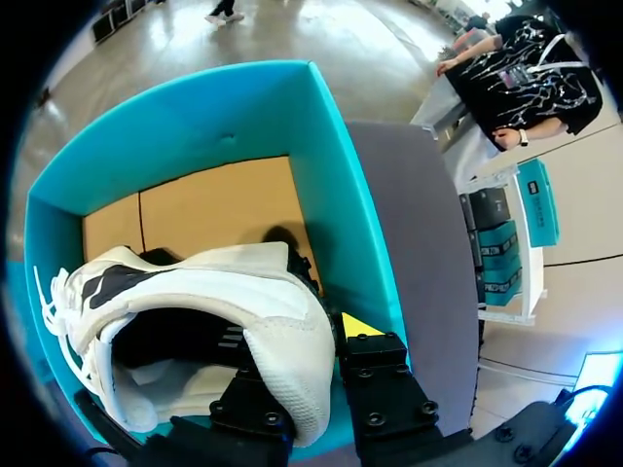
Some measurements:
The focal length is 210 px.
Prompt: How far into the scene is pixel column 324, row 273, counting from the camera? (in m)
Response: 0.221 meters

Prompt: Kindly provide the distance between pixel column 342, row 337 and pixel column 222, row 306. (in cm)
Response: 5.9 centimeters

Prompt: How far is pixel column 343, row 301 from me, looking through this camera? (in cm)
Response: 18.7 centimeters

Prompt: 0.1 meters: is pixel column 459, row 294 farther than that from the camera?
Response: yes

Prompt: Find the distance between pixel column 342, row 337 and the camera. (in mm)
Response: 94 millimeters

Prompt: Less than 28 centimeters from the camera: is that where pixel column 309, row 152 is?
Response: yes

